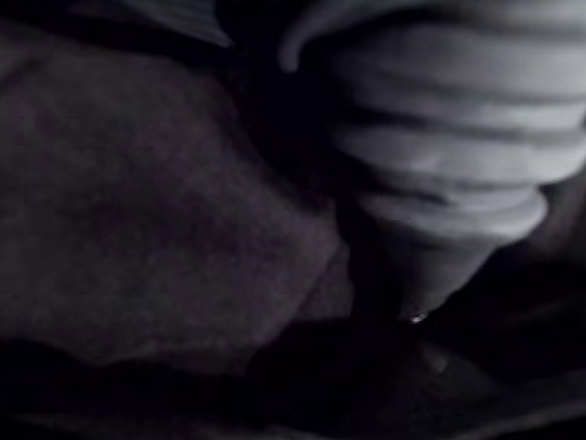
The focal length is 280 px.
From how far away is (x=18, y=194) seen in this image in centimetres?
6.5

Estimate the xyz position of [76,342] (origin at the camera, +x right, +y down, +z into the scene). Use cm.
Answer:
(-4.8, 2.7, 6.2)

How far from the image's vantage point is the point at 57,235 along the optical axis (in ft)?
0.213

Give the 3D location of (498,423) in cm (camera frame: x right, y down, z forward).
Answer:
(3.6, 3.6, 4.8)

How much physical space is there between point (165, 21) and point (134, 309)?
7.1 centimetres

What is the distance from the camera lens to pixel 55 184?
6.7 centimetres

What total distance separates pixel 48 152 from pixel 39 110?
11 millimetres

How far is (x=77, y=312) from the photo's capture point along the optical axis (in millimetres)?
63

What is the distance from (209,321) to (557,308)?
0.290 feet

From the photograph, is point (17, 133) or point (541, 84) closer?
point (541, 84)

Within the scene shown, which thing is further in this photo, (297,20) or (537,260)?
(537,260)

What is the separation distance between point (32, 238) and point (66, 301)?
0.016m

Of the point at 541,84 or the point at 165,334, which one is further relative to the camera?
the point at 165,334

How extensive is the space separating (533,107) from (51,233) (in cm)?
9.3

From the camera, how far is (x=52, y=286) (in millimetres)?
63

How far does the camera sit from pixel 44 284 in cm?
6.2

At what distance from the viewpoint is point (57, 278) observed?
63 millimetres

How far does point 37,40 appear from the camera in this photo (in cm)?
7.0

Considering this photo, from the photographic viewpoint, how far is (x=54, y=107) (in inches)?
2.75

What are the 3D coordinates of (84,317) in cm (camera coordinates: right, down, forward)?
(-4.6, 2.2, 6.3)
